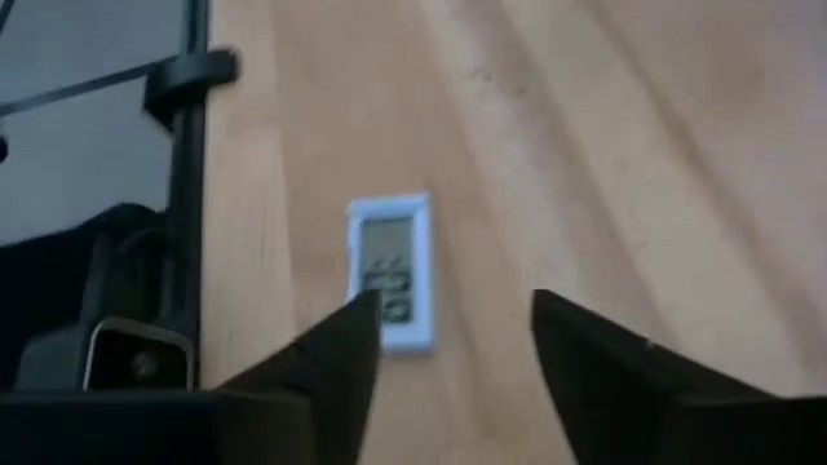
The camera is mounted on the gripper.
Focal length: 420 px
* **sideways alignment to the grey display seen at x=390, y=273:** 2.1 cm left.
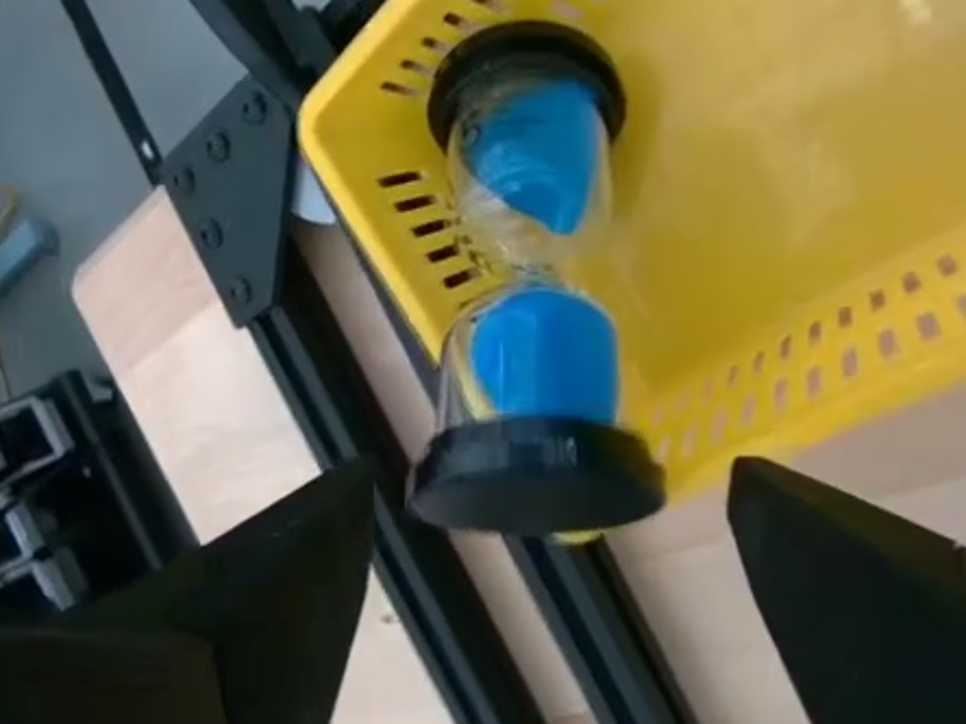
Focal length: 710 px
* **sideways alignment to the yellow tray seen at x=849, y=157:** 6.9 cm right.
